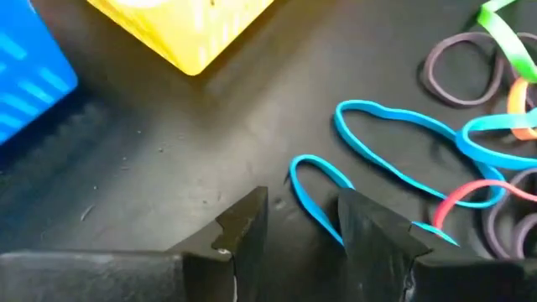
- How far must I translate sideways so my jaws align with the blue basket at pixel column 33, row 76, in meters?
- left by 0.093 meters
